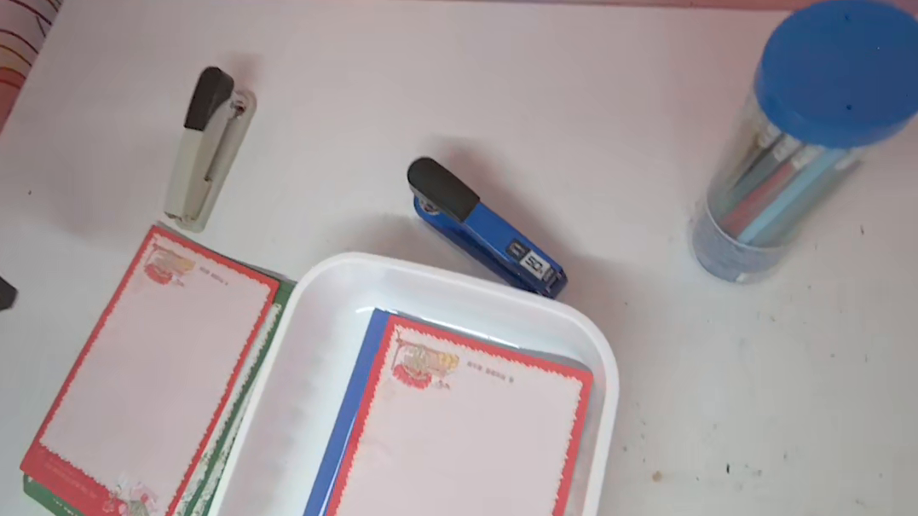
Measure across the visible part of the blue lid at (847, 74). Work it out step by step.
True size ≈ 6.9 cm
Endpoints: (824, 146), (872, 0)
Size in pixels = √((872 − 824)² + (146 − 0)²) = 154 px
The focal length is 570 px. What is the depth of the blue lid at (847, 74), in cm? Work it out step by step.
Distance = focal length × true size / size in pixels = 570 × 6.9 / 154 = 25.5 cm
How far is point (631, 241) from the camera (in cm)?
46.9
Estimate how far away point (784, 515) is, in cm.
38.2
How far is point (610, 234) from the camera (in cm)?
47.6
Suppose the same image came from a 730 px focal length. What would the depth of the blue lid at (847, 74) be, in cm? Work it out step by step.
Distance = focal length × true size / size in pixels = 730 × 6.9 / 154 = 32.7 cm
